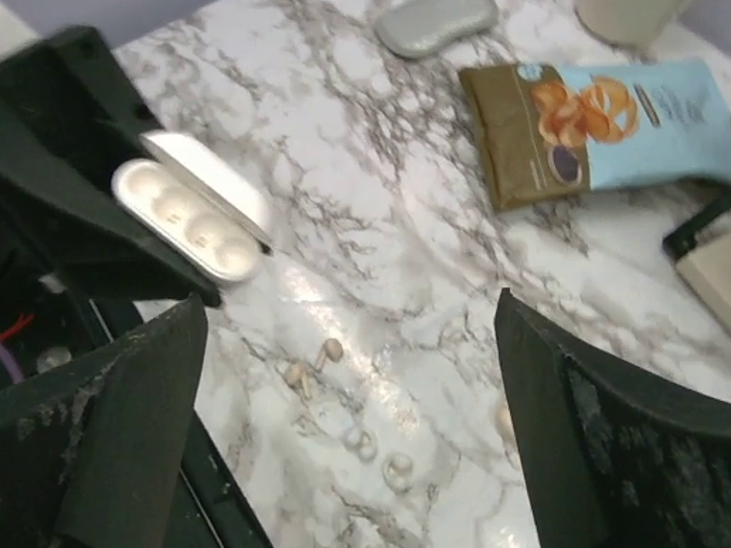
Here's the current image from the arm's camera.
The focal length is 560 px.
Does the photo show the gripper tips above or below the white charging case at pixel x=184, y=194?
Below.
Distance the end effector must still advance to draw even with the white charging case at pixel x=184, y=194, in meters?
0.078m.
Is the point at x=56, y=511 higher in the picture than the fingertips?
No.
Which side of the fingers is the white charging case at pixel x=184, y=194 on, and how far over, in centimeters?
Left by 6.9cm.
